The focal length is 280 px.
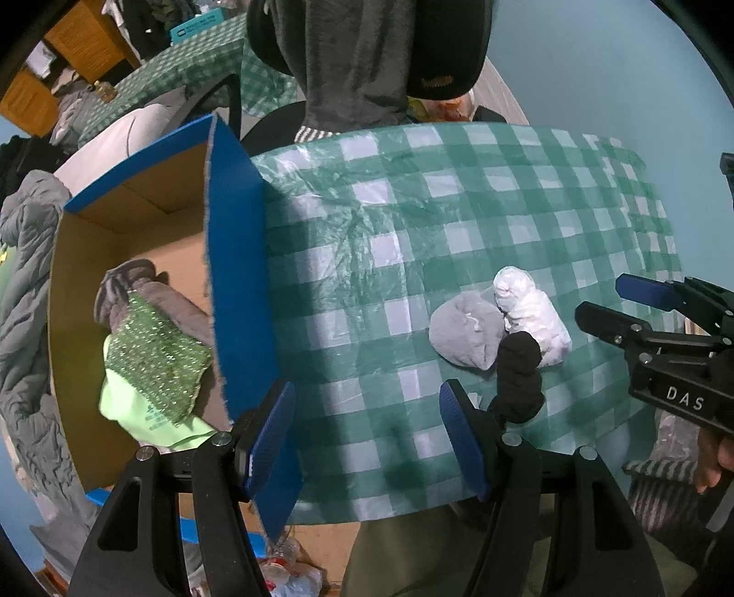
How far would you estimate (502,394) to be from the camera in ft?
0.654

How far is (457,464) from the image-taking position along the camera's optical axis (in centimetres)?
22.2

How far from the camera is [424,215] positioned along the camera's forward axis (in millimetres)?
244

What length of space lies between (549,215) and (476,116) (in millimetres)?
240

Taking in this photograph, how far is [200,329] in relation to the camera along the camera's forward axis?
0.693 ft

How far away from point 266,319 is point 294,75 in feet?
1.753

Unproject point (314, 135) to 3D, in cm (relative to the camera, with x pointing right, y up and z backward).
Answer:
(-10.3, 35.0, -48.1)

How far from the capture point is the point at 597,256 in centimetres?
23.5

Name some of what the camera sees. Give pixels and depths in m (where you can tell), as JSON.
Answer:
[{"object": "green glittery cloth", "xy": [156, 358], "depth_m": 0.186}, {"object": "green checked tablecloth", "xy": [413, 221], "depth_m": 0.244}, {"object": "grey garment", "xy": [358, 60]}, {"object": "blue cardboard box", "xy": [234, 276], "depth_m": 0.166}]

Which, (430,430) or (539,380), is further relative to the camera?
(430,430)

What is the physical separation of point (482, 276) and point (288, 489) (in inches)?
9.61

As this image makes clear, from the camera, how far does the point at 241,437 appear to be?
76mm

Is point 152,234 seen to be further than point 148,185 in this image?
Yes

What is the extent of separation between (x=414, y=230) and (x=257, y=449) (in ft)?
0.716

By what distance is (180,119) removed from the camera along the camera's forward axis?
13.61 inches

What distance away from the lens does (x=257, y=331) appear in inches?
7.62

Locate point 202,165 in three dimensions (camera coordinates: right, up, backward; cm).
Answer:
(-14.2, 12.5, -19.1)

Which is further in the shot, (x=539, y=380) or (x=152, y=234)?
(x=152, y=234)
